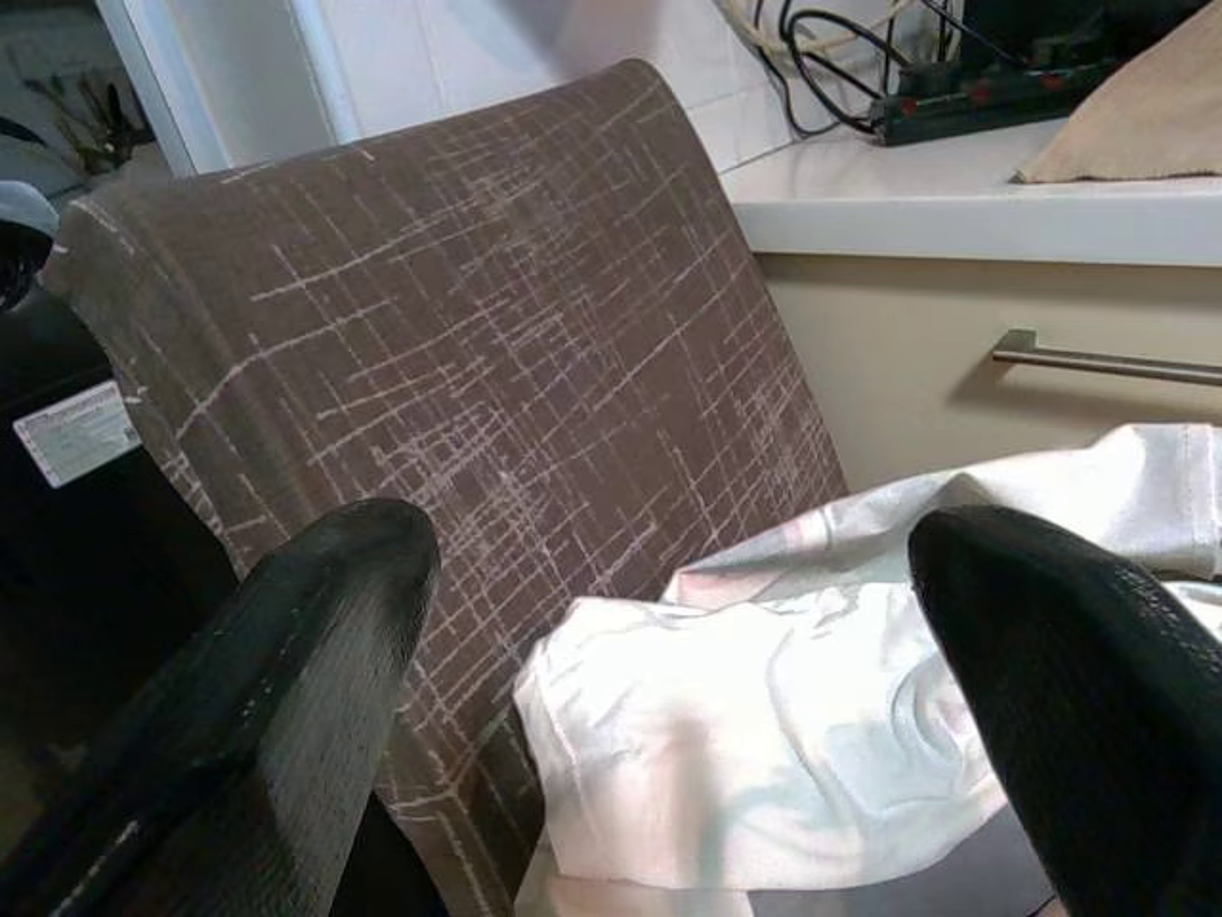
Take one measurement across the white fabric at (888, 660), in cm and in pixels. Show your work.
True span ≈ 15.2 cm
Edge pixels: (848, 498), (938, 858)
Apparent span = sqrt((938 - 848)^2 + (858 - 498)^2) = 371 px
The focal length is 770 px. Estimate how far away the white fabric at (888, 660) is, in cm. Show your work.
Depth = focal length * true span / apparent span = 770 * 15.2 / 371 = 31.5 cm
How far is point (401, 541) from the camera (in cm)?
8.9
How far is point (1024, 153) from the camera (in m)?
0.502
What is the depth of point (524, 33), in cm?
46.2
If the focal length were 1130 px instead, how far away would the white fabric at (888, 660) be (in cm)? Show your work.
Depth = focal length * true span / apparent span = 1130 * 15.2 / 371 = 46.3 cm
